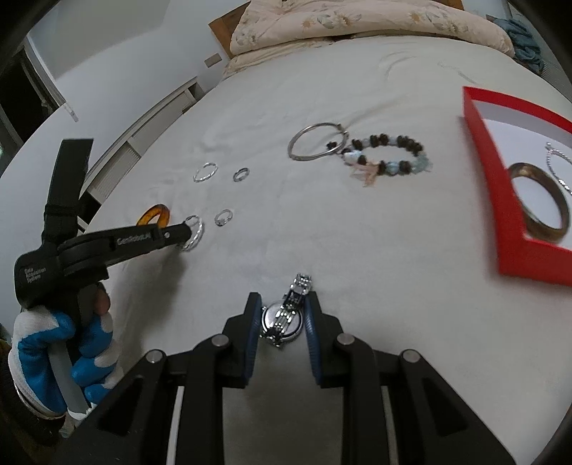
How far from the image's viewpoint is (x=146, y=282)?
0.669ft

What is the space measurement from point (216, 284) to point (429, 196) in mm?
171

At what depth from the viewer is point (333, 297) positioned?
0.397ft

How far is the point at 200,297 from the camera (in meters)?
0.161

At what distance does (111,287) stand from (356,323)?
316 mm

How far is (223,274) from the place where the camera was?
0.539ft

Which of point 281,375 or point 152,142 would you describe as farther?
point 152,142

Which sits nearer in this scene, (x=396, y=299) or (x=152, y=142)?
(x=396, y=299)

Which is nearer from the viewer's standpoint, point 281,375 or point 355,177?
point 281,375

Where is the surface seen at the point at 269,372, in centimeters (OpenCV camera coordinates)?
(-0.8, 7.5, 10.9)

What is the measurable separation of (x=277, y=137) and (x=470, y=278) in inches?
9.99

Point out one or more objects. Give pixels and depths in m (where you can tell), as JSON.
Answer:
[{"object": "brown bangle", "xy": [540, 202]}, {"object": "silver watch", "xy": [282, 317], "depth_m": 0.120}]

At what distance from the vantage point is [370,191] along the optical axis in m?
0.152

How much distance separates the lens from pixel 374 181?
0.157 meters

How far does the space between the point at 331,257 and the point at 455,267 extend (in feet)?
0.261

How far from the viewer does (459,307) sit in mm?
85

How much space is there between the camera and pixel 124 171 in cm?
115.5

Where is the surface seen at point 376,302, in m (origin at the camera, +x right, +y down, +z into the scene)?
(0.051, 0.033, 0.109)
